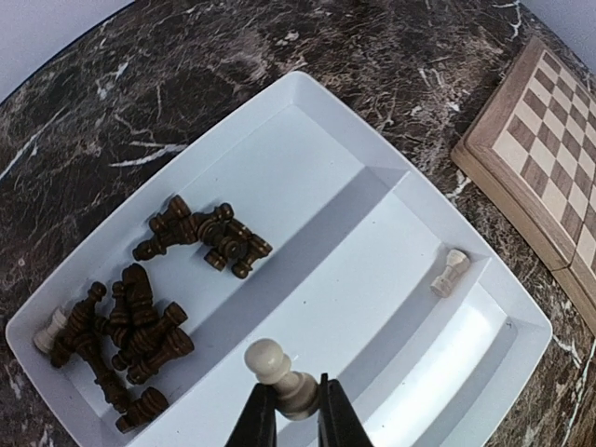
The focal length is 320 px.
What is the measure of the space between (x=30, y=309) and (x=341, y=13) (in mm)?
368

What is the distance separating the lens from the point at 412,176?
19.3 centimetres

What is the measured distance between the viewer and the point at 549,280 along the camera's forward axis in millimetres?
219

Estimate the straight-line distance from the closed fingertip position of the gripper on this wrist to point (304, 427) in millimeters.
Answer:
110

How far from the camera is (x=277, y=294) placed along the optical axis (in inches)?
7.67

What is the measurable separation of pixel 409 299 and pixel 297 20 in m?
0.269

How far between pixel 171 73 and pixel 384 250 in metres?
0.221

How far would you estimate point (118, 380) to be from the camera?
16.7cm

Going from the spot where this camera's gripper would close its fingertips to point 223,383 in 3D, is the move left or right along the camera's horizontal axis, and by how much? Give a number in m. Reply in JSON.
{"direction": "left", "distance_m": 0.044}

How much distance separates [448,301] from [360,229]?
77mm

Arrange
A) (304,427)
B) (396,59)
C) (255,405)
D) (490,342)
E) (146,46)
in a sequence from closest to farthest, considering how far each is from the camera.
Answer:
(255,405)
(304,427)
(490,342)
(146,46)
(396,59)

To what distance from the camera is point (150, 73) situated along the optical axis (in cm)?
23.6

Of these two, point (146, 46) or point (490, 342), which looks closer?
point (490, 342)

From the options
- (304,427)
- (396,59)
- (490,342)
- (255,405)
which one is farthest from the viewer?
(396,59)

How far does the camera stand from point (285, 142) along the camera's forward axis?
0.734 feet

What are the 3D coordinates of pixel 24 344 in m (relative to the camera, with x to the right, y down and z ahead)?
(-0.172, 0.077, 0.147)

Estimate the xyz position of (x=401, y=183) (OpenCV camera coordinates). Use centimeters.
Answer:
(7.5, -2.7, 20.6)

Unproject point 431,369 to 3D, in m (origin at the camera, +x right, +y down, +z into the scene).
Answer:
(0.096, 0.099, 0.188)

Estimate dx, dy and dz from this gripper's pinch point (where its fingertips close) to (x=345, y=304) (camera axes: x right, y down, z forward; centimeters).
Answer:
(3.2, -0.4, 10.5)

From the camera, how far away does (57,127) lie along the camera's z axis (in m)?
0.215

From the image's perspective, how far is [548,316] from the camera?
0.210 meters

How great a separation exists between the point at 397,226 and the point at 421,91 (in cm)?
13.7

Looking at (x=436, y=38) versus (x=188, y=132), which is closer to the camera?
(x=188, y=132)

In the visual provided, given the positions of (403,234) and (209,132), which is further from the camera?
(403,234)

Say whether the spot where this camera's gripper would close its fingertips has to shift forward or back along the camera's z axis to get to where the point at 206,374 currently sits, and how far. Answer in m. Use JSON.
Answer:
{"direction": "forward", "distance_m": 0.079}

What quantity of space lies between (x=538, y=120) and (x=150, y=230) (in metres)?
0.357

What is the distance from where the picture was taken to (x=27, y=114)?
216 millimetres
